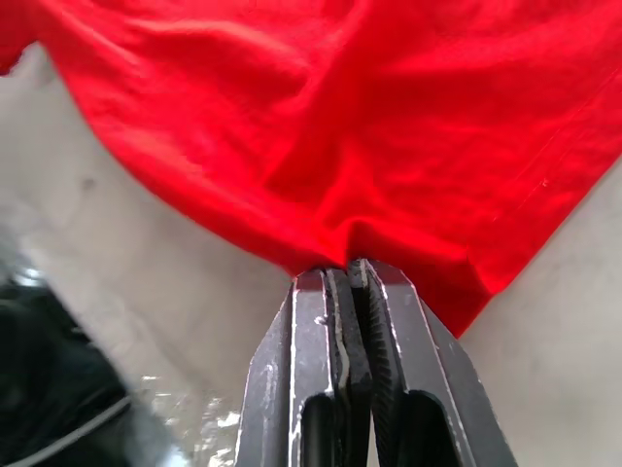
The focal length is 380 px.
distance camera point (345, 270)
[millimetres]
87 millimeters

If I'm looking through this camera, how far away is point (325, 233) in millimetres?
103 millimeters

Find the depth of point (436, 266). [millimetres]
96 millimeters

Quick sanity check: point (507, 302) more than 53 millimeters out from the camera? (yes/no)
yes

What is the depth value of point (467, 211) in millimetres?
102 millimeters

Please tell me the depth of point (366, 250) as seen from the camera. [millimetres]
99 millimeters

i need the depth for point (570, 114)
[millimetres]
103 millimeters

